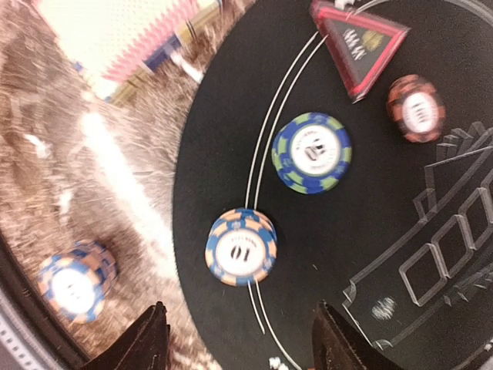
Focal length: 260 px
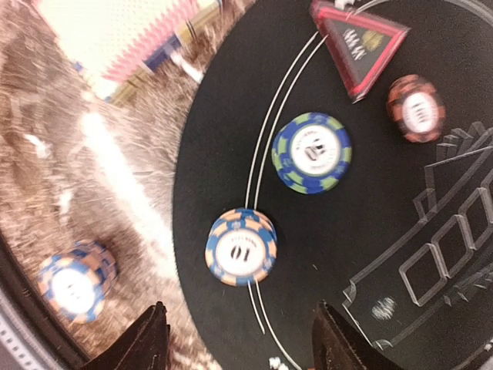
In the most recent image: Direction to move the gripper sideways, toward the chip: right.
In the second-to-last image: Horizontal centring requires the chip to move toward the left.
